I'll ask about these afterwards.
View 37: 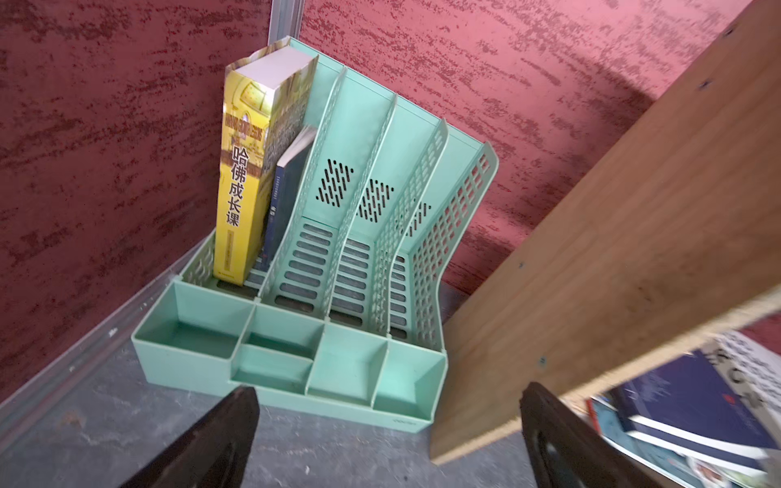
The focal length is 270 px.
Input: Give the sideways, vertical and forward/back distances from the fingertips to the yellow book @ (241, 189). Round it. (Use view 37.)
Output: Left by 16 cm, up by 0 cm and forward by 22 cm.
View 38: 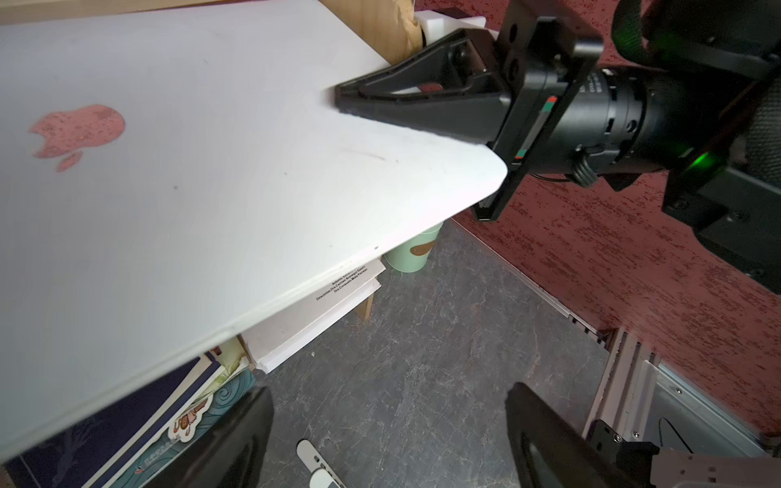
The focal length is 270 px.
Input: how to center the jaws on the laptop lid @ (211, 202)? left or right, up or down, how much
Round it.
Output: Left by 7 cm and up by 5 cm.
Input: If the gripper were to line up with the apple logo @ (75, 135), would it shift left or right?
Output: Left.
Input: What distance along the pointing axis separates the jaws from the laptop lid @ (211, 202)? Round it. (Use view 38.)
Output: Approx. 4 cm.
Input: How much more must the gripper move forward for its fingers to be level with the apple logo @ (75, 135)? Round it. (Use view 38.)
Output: Approx. 6 cm.
